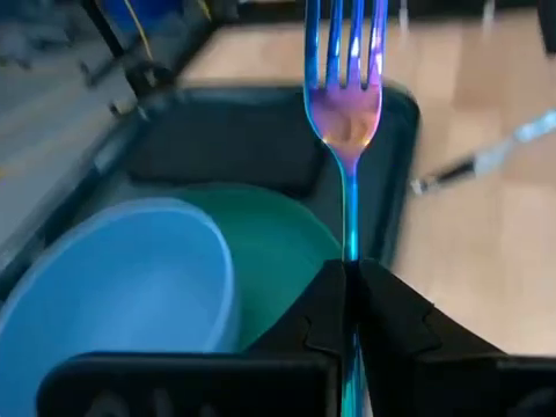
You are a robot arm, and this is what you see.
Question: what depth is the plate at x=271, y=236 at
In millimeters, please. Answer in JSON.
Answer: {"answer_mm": 327}

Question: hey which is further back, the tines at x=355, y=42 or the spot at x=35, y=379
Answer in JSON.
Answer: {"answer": "spot at x=35, y=379"}

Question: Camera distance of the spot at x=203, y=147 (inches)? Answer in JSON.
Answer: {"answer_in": 17.2}

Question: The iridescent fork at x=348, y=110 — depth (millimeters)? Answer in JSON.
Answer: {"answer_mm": 104}

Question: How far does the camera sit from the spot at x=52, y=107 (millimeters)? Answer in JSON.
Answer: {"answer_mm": 2614}

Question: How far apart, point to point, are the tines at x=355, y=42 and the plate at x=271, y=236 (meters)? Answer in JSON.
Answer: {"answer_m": 0.235}

